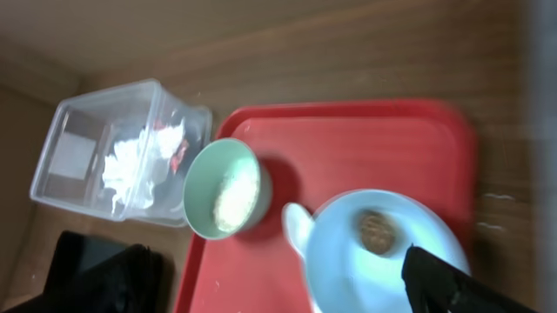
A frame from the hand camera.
**Question:** What is the distance between the camera and the pale green bowl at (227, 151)? Answer in cm. Use a full sentence.
**Answer:** The pale green bowl sits 36.1 centimeters from the camera.

**Question:** Am I to the right of the pale green bowl, meaning I should slide left? Reply YES or NO.
**Answer:** YES

